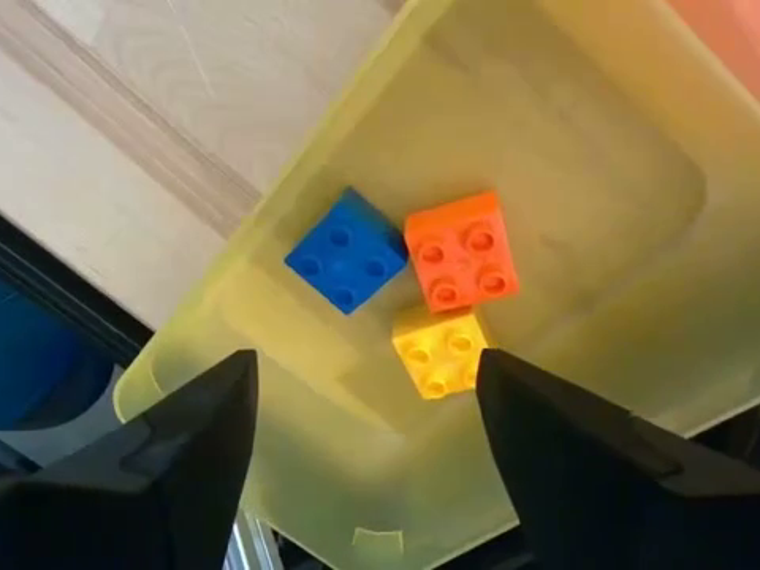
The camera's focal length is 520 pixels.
The yellow block near (439,352) lies, in relation to the yellow bin near (646,208), on the left side of it in the image.
As seen in the photo, from the orange block near (464,250) the gripper is off to the left.
In the frame, the blue block near (345,255) relative to the yellow bin near (646,208) is on the left.
Considering only the image's vertical axis, the way the yellow block near (439,352) lies from the yellow bin near (646,208) is down.
Toward the yellow block near (439,352), the blue block near (345,255) must move in the image in this vertical direction: down.
In image terms, the vertical direction the yellow block near (439,352) must move to reach the orange block near (464,250) is up.
